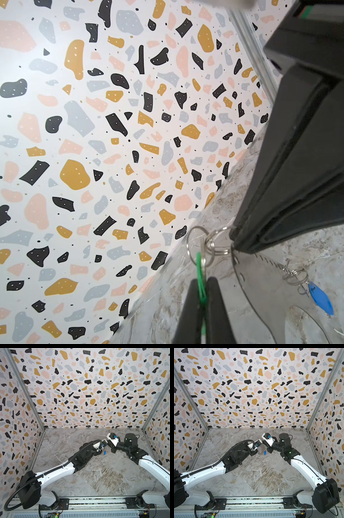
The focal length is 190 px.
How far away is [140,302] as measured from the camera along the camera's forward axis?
0.54m

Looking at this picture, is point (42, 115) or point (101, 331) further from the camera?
point (101, 331)

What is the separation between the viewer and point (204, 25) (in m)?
0.57

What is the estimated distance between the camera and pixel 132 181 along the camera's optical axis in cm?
54.1

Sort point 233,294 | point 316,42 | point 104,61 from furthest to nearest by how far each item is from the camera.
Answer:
point 104,61
point 233,294
point 316,42

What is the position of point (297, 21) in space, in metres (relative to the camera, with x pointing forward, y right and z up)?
(0.075, 0.052, 0.058)

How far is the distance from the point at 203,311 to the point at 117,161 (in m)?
0.48

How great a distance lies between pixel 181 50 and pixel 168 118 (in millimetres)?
180

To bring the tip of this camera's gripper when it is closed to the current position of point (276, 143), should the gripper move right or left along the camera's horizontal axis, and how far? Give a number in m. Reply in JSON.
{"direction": "right", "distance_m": 0.029}

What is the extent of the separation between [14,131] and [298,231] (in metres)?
0.53

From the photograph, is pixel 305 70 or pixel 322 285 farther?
pixel 322 285

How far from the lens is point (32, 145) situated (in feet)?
1.49

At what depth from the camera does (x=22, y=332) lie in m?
0.47

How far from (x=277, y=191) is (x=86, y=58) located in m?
0.53

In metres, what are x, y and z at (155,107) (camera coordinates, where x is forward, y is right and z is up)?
(0.546, -0.040, 0.162)

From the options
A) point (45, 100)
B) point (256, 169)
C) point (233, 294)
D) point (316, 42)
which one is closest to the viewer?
point (316, 42)

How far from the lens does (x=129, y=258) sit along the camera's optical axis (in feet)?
1.83

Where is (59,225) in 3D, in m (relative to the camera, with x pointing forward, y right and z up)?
(0.484, -0.254, -0.116)

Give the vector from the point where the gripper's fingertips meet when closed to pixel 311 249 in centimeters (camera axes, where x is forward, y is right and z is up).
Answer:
(21.9, 24.0, -7.6)

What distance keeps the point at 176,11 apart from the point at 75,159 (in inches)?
17.62

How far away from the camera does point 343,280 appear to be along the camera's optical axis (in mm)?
251

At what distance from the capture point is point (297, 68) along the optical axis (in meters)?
0.07

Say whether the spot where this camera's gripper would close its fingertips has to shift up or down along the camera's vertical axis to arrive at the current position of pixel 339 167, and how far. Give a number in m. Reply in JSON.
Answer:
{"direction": "up", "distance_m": 0.056}

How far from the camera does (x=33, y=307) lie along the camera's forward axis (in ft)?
1.57

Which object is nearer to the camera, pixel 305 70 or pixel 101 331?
pixel 305 70

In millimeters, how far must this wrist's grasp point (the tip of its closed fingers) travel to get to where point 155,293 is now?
501

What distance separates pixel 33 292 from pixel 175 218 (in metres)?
0.36
